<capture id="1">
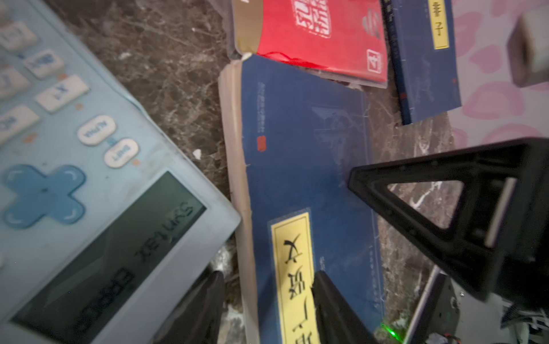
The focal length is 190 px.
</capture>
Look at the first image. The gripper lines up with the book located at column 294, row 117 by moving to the right.
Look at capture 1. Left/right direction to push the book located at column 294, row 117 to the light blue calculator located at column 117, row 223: left.
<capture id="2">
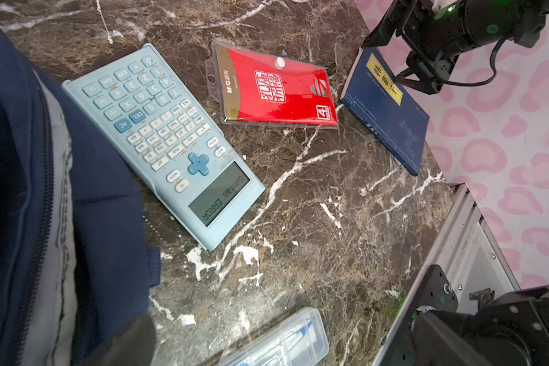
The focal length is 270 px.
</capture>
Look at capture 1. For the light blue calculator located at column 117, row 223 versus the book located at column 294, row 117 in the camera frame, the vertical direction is down.
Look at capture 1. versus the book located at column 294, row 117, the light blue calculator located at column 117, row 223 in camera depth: closer
